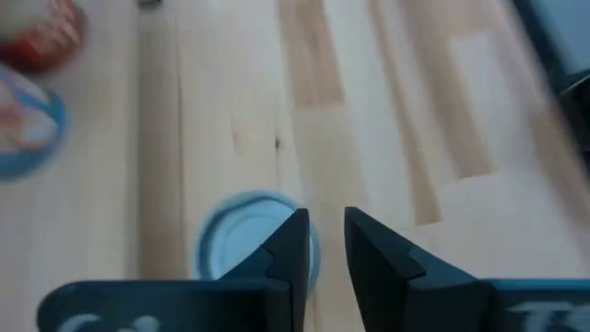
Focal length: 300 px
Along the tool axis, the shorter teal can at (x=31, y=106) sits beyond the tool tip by 8.1 centimetres.
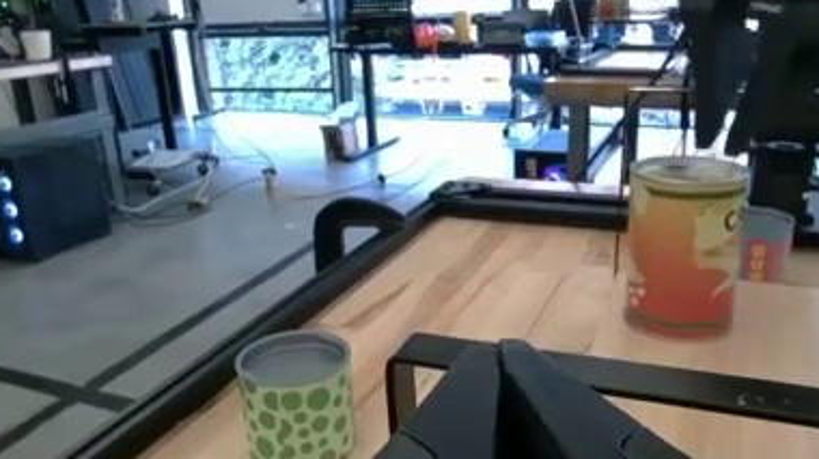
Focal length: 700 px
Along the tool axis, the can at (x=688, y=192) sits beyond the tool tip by 29.2 centimetres.
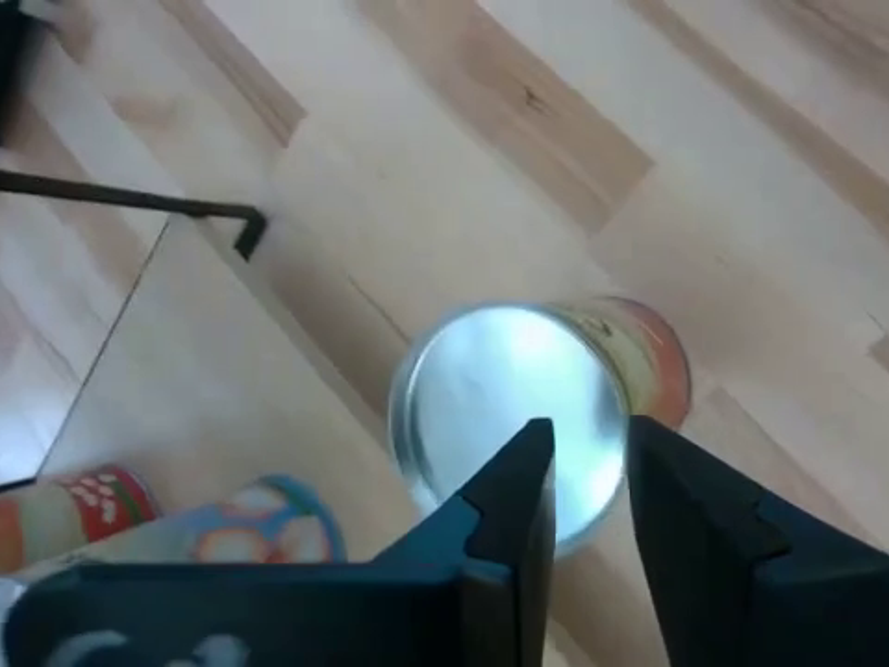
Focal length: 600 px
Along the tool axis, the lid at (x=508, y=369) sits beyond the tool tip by 4.4 centimetres.
